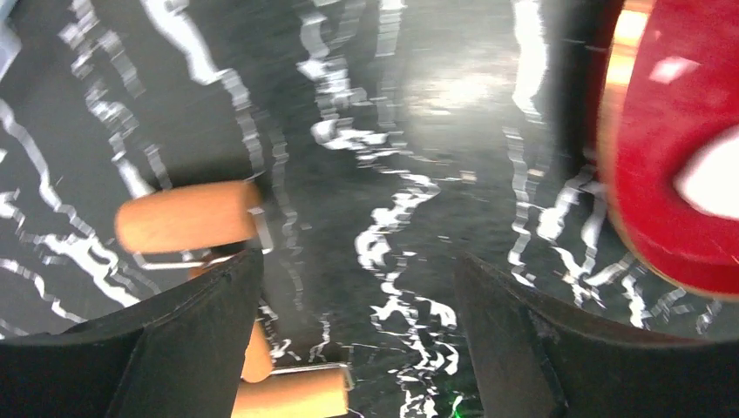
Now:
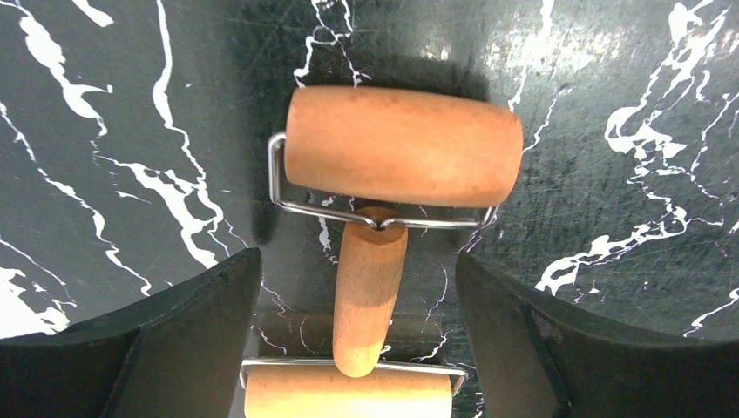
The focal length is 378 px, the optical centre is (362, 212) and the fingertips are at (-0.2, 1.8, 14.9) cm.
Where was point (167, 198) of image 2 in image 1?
[75, 256]
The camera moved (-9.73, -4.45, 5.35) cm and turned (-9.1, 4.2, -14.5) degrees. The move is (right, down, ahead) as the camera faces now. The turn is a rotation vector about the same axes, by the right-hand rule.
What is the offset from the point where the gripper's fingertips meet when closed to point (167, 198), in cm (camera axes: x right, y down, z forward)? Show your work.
Match in image 1: (75, 256)
Lens distortion: small
Without the rotation = (75, 256) rotated by (9.1, -4.2, 14.5) degrees = (31, 115)
Parallax in x = 31 − 167 = -136 px
Pixels from centre = 31 − 362 = -331 px
Depth = (focal length × move right − pixels from centre × move ahead) / parallax = (378 × (-9.73) − (-331) × 5.35) / (-136) = (-3677.94 − (-1770.85)) / (-136) = -1907.09 / (-136) = 14.0 cm
Right of the camera = (x − centre x) × depth / focal length = (167 − 362) × 14.0 / 378 = -7.2 cm
Down from the camera = (y − centre y) × depth / focal length = (198 − 212) × 14.0 / 378 = -0.5 cm
Offset = (right, down, depth) − fingertips = (-7.2, -0.5, 14.0) − (-0.2, 1.8, 14.9) = (-7.0, -2.3, -0.9) cm
Is that point where the fingertips would close? no
